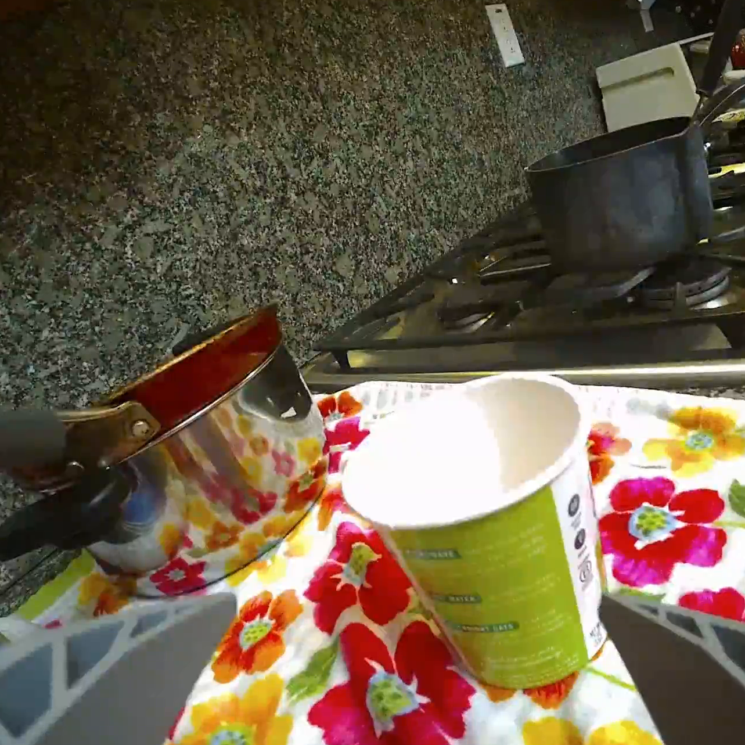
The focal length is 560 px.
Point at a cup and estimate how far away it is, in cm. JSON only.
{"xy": [486, 514], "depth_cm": 15.6}
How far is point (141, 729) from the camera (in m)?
0.08
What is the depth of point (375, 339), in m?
0.55
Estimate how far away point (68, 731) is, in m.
0.07
